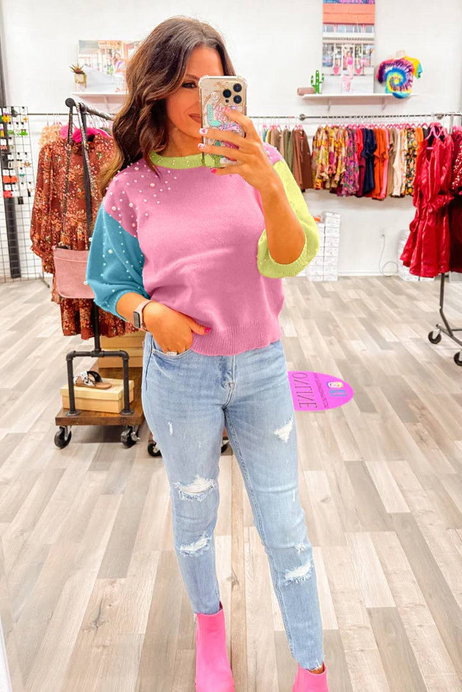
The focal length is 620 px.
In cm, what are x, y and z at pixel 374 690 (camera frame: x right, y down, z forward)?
(33, 80, 144)

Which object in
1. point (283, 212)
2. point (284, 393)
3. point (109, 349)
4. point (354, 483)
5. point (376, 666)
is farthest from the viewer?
point (109, 349)

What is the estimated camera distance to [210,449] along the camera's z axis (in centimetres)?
123

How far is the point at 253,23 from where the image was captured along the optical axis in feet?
20.4

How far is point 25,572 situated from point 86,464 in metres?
0.74

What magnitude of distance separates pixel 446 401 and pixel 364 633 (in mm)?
1821

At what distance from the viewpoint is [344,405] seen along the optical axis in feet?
10.4

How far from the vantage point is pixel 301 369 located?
3734 millimetres

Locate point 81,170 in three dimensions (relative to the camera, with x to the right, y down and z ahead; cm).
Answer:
(-66, -78, 273)

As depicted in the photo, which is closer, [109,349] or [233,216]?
[233,216]

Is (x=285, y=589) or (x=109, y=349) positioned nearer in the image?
(x=285, y=589)

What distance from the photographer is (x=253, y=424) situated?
1.20 m

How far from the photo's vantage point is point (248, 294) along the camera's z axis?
1.13 meters

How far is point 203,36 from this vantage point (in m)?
1.05

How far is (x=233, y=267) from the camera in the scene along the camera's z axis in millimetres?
1104

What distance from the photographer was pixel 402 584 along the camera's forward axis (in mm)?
1800

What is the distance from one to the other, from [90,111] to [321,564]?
2.00 metres

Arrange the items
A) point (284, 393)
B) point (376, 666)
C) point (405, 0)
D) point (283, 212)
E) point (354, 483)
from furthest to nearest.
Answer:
point (405, 0), point (354, 483), point (376, 666), point (284, 393), point (283, 212)

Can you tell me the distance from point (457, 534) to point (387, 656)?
64 centimetres

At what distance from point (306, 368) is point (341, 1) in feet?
14.0

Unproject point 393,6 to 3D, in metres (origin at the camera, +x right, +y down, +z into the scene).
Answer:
(1.62, -3.39, 6.16)

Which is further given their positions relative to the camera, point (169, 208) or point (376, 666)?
point (376, 666)

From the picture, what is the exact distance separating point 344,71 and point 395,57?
21.9 inches
